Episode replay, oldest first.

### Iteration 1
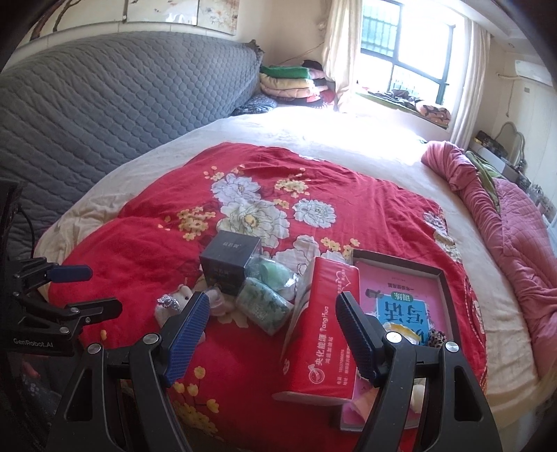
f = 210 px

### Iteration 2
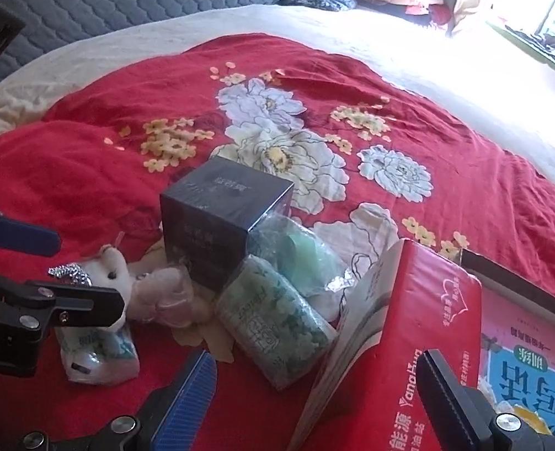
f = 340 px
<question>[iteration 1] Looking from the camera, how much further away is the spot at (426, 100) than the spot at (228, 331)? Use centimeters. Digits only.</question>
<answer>183.7</answer>
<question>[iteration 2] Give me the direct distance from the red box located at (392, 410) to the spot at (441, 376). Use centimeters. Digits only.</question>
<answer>4.8</answer>
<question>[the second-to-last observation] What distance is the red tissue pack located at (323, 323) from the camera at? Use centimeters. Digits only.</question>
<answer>21.4</answer>
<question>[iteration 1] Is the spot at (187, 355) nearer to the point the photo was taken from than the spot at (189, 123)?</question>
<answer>yes</answer>
